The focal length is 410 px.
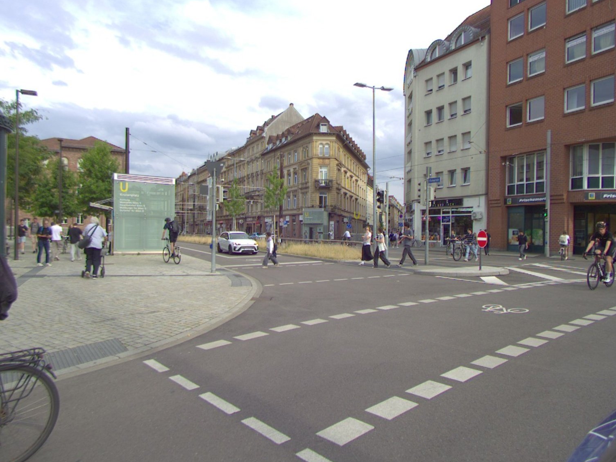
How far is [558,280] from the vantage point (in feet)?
41.6

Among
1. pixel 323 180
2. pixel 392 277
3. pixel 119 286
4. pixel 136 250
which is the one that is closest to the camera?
pixel 119 286

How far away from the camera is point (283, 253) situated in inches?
981

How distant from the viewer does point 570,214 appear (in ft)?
95.4

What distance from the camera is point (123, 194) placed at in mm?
22159

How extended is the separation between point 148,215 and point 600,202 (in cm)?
3064

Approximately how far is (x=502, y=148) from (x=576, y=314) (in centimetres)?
2832

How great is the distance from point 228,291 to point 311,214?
43.5 m

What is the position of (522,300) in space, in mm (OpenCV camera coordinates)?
(4646, 1454, 9283)

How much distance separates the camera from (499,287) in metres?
11.4

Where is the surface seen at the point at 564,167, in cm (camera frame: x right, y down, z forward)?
(1729, -414, 2909)

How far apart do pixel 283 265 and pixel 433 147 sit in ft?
86.3

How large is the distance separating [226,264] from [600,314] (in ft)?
47.2

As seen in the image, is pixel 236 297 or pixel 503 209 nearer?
pixel 236 297

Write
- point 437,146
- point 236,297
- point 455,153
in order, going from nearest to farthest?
1. point 236,297
2. point 455,153
3. point 437,146

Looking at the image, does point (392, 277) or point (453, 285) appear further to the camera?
point (392, 277)

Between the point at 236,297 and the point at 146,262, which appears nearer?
the point at 236,297

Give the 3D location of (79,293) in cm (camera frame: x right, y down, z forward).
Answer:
(-526, 140, 898)

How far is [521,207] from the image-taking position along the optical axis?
32487 mm

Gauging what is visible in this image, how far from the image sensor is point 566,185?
95.0 feet

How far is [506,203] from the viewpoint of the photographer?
3322 cm

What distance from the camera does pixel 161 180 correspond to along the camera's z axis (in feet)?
75.9

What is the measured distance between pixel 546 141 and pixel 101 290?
30851 millimetres
